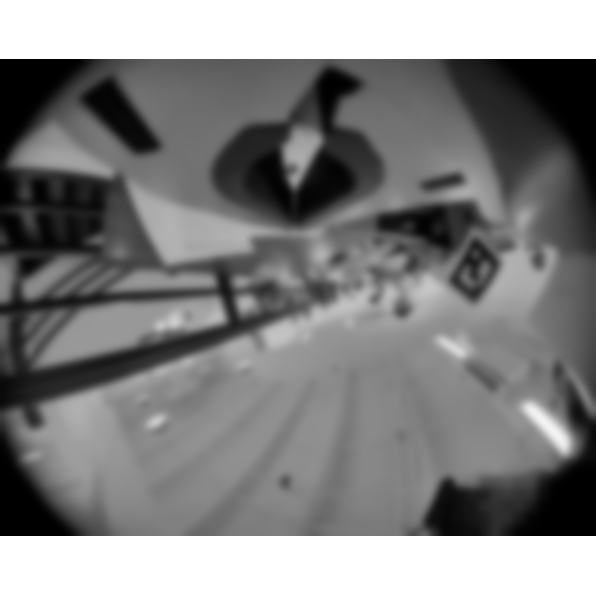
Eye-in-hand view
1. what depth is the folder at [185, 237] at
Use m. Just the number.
0.26
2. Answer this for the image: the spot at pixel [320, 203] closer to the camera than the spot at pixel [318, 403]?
Yep.
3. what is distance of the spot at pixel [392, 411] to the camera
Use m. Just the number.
1.87
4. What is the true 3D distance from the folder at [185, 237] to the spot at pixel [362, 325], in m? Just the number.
4.47
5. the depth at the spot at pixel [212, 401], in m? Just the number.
3.83
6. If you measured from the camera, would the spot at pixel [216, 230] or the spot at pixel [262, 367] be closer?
spot at pixel [216, 230]
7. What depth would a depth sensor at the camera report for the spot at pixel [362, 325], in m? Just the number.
3.97
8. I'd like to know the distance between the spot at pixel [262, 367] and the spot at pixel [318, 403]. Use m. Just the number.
2.51
